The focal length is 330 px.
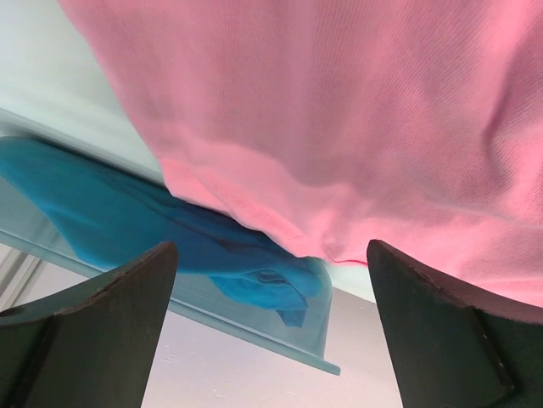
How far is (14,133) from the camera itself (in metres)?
0.261

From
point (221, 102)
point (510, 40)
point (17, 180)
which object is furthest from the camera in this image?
point (17, 180)

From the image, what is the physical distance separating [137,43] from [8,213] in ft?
0.850

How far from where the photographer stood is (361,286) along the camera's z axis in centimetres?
32.3

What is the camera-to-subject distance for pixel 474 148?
0.309 feet

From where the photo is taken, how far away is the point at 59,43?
0.128m

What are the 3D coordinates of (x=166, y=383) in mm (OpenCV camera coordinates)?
(-132, 216, 402)

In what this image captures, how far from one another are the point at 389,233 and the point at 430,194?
51mm

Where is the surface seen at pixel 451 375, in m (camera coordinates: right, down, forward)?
(0.043, 0.040, 0.079)

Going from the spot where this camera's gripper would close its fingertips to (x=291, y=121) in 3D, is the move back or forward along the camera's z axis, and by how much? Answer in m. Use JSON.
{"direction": "back", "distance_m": 0.036}

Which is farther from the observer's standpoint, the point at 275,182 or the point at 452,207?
the point at 275,182

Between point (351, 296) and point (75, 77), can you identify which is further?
point (351, 296)

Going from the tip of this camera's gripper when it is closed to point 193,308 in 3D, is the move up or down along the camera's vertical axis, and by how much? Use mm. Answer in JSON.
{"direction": "down", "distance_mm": 45}

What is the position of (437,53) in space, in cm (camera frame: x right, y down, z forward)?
(3.6, -3.4, 7.3)

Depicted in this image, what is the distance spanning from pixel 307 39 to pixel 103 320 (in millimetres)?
88

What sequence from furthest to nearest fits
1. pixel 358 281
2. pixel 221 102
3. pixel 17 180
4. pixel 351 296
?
pixel 351 296 > pixel 358 281 > pixel 17 180 > pixel 221 102

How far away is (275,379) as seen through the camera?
41.8 cm

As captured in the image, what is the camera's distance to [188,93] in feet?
0.386

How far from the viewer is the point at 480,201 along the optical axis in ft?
0.370

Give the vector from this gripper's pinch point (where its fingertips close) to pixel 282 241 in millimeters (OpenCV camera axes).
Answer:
(8, 7, 82)

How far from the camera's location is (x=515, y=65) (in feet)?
0.228

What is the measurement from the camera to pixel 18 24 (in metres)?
0.126

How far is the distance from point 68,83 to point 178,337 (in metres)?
0.349

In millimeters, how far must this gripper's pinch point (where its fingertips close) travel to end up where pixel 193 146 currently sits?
58

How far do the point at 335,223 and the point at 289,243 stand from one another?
0.055 m

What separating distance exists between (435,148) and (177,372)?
415mm

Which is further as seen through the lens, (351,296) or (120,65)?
(351,296)
